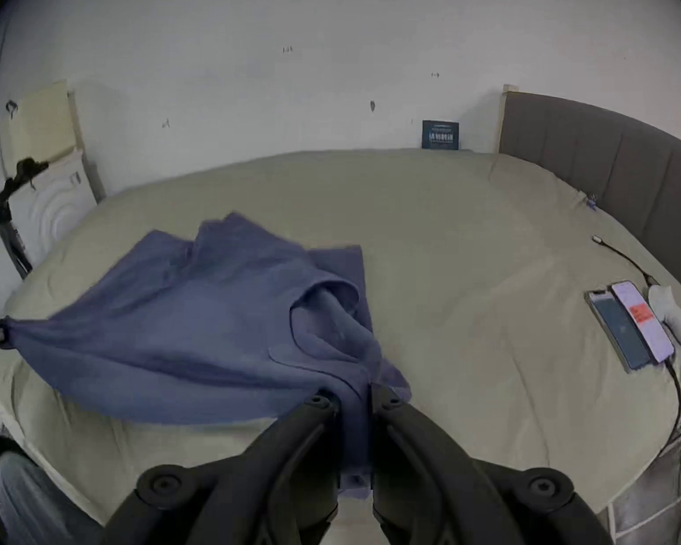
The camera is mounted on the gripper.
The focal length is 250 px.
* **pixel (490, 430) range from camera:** 6.2 inches
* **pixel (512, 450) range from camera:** 5.5 inches
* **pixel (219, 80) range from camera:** 31.8 inches
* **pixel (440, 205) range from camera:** 18.2 inches
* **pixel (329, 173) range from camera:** 26.5 inches
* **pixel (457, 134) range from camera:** 37.9 inches
